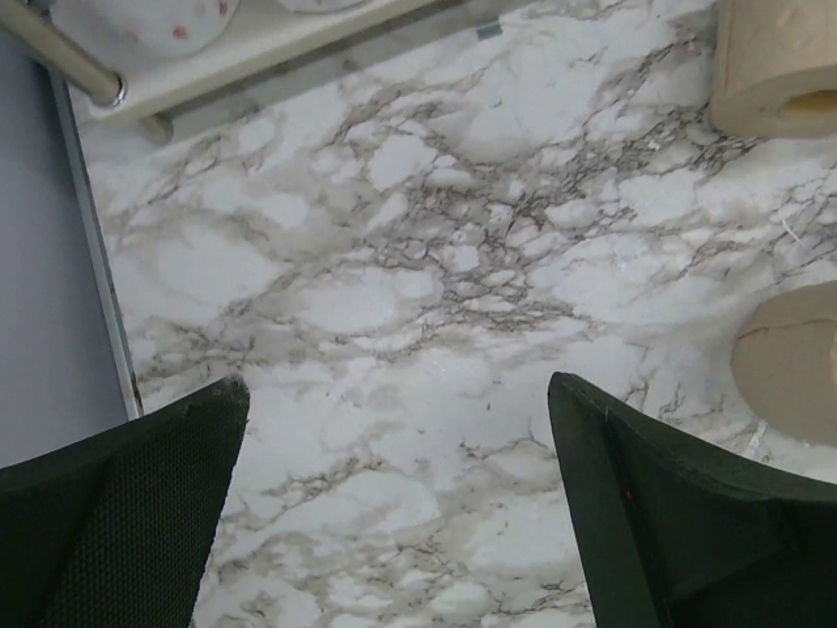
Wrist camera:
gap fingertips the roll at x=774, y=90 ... 33.7 centimeters.
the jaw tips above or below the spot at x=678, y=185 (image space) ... Below.
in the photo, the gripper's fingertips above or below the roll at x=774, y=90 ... Below.
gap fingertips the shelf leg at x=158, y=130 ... 39.8 centimeters.
